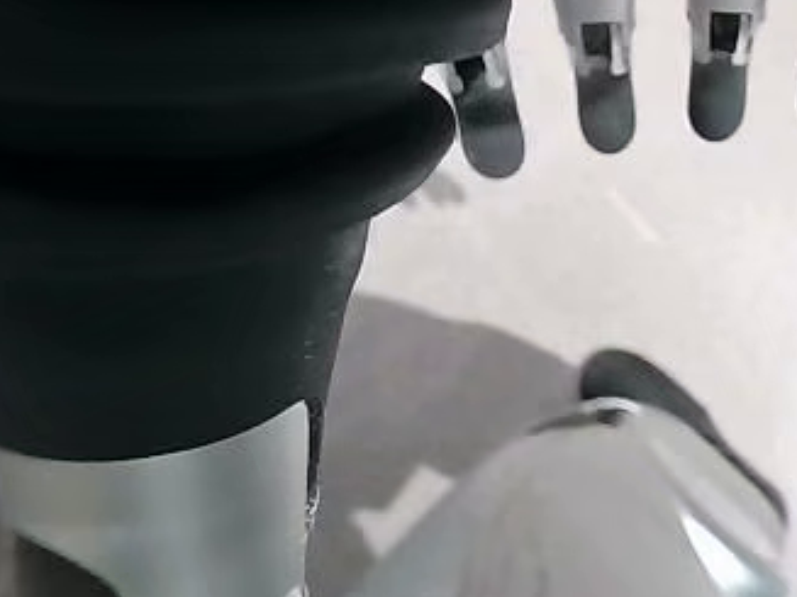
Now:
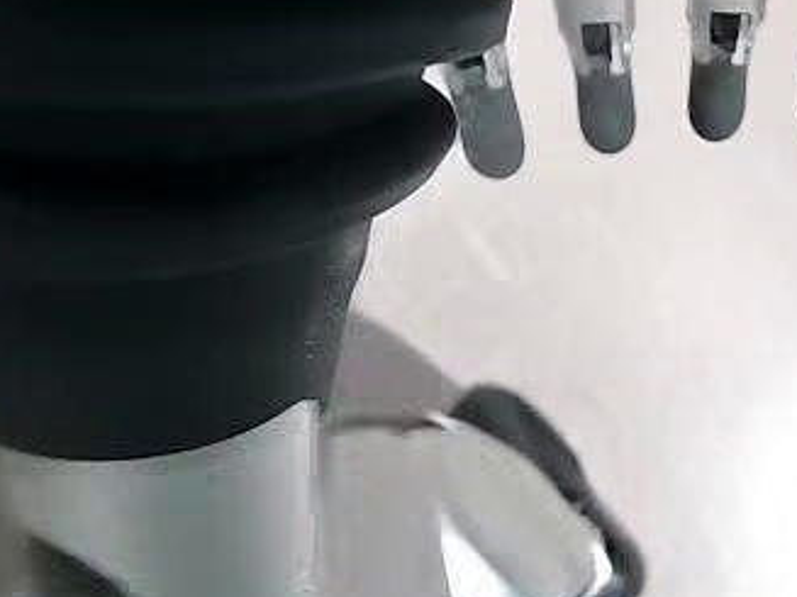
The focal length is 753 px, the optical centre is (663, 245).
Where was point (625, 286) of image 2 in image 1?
[725, 239]
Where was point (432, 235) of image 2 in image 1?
[534, 215]
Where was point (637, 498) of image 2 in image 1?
[767, 440]
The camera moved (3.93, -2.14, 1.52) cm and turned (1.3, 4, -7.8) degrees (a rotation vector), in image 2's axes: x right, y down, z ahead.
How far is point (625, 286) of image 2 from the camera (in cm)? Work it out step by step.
Match in image 1: (725, 239)
Lens distortion: small
With the camera's turn undone = (725, 239) rotated by (-1.3, -4, 7.8) degrees = (672, 261)
Disparity in x = 672 - 625 = 47 px
Pixels from centre = 672 - 663 = 9 px
Depth = (focal length * move right - pixels from centre * move ahead) / disparity = (753 * 3.93 - 9 * 1.52) / 47 = (2959.29 - 13.68) / 47 = 2945.61 / 47 = 62.7 cm
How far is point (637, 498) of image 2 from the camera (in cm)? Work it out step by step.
Match in image 1: (767, 440)
Lens distortion: small
With the camera's turn undone = (767, 440) rotated by (-1.3, -4, 7.8) degrees = (686, 466)
Disparity in x = 686 - 637 = 49 px
Pixels from centre = 686 - 663 = 23 px
Depth = (focal length * move right - pixels from centre * move ahead) / disparity = (753 * 3.93 - 23 * 1.52) / 49 = (2959.29 - 34.96) / 49 = 2924.33 / 49 = 59.7 cm
